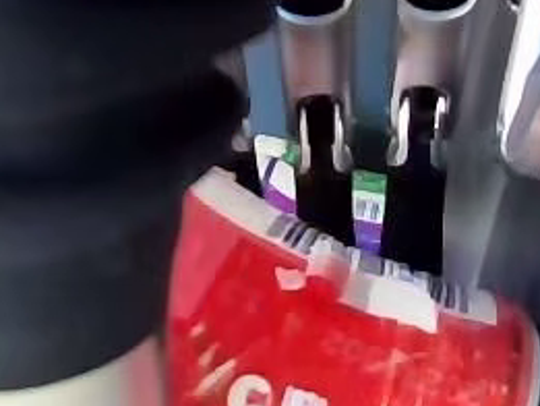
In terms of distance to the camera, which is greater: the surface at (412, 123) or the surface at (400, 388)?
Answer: surface at (412, 123)
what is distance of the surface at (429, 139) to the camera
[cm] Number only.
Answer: 14.8
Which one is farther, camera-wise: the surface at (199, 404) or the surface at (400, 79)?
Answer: surface at (400, 79)
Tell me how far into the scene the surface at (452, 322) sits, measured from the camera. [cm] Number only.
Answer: 13.3
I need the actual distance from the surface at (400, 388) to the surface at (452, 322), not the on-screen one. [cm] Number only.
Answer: 1.9
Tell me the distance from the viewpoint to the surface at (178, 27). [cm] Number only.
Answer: 5.7
